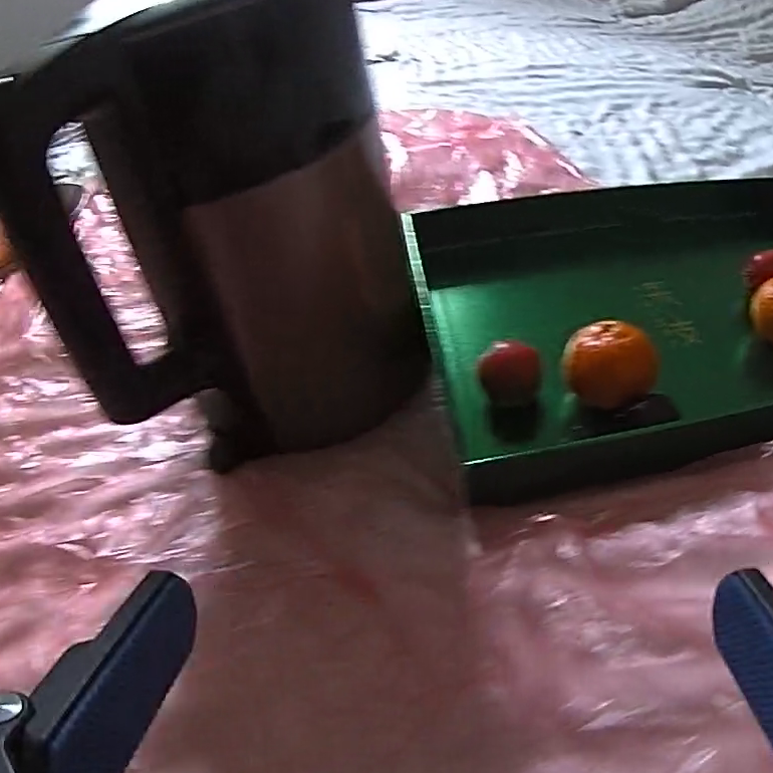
**Question:** If the robot shifts sideways to the camera's left, does it go away from or toward the dark fruit near x=507, y=370?
**Answer:** Away from.

**Question:** If the dark fruit near x=507, y=370 were knocked straight sideways toward the farther of the photo's left and right edges, which edge would it head for, left or right?
**Answer:** Left.

